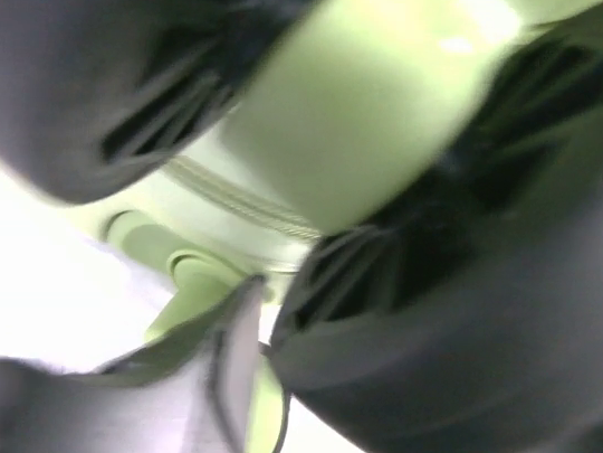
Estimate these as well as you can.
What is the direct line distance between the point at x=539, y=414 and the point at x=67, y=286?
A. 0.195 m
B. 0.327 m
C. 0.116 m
A. 0.195 m
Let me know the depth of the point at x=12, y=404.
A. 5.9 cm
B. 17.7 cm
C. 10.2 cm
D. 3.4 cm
D. 3.4 cm
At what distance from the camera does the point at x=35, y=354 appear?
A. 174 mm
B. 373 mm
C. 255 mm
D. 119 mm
A. 174 mm
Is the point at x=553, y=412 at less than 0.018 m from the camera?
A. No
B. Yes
A. No
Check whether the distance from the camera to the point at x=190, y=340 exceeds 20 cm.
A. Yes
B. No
B. No
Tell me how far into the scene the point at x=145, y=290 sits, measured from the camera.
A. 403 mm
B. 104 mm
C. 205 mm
C. 205 mm
